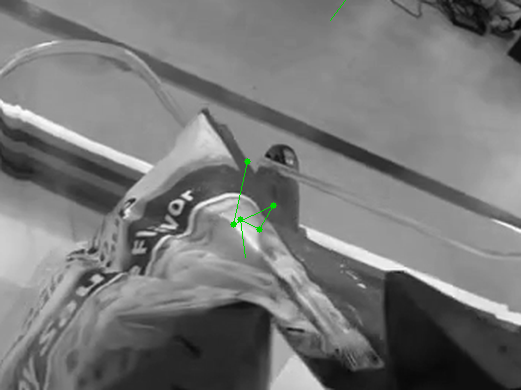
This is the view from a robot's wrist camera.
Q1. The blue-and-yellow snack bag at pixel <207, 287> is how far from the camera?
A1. The camera is 0.10 m from the blue-and-yellow snack bag at pixel <207, 287>.

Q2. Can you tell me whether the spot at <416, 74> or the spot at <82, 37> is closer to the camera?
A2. The spot at <82, 37>, it seems.

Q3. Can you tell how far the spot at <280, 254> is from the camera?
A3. Around 0.10 m.

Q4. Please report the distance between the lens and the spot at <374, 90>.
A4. It's 1.98 m away.

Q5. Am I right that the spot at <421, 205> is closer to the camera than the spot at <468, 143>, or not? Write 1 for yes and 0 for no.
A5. 1

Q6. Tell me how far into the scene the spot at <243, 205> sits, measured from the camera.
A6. Depth: 0.11 m.

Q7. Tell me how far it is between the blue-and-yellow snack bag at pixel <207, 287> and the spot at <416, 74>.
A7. Best guess: 2.23 m.

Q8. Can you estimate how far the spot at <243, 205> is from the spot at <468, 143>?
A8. That's roughly 2.05 m.

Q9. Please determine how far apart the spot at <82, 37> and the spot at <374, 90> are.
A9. The distance is about 1.08 m.

